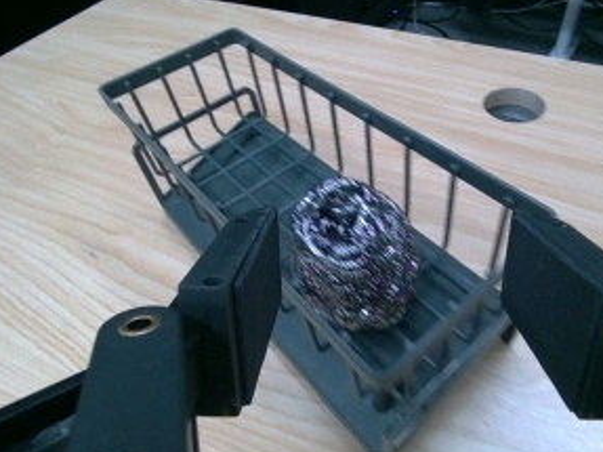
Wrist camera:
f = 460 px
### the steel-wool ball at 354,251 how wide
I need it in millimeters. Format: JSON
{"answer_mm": 51}

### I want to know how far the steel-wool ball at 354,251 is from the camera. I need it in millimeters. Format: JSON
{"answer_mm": 166}

